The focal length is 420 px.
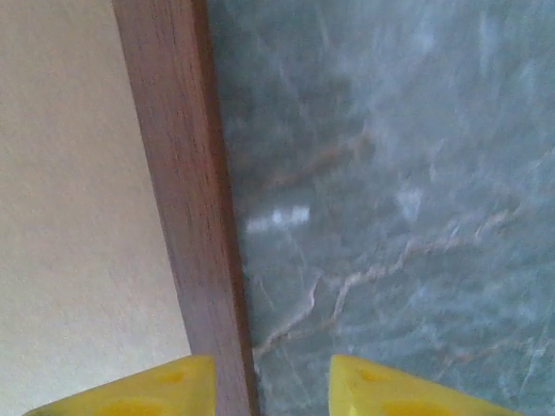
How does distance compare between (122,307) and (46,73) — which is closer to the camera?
(46,73)

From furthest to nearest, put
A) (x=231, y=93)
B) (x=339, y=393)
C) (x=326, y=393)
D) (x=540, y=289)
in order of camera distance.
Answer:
(x=326, y=393)
(x=540, y=289)
(x=231, y=93)
(x=339, y=393)

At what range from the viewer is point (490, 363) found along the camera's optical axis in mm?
138

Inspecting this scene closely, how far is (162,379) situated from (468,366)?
0.107m

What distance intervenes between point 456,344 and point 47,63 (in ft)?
0.463

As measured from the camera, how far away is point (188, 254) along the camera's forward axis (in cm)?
10.7

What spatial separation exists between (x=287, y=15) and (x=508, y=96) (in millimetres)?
55

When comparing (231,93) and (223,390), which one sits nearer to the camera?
(231,93)

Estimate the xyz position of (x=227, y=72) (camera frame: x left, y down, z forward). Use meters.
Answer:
(0.012, -0.032, 0.098)

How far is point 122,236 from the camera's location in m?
0.118

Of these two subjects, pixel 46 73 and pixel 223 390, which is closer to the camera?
pixel 46 73

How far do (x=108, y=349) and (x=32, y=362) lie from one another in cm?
2.9

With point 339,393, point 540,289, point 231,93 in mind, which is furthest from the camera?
point 540,289

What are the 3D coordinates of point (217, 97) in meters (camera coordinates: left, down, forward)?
(0.014, -0.026, 0.099)

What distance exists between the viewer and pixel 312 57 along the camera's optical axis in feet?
0.315

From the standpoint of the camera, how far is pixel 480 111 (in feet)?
0.332

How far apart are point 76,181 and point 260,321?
0.068m

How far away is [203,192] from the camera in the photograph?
0.100 meters

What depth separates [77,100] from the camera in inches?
3.98

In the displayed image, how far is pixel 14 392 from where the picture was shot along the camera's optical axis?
148 mm

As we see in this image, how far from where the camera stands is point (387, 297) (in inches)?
4.96

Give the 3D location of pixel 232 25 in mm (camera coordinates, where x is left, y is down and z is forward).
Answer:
(10, -41, 93)

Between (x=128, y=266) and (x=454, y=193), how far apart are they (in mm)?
94
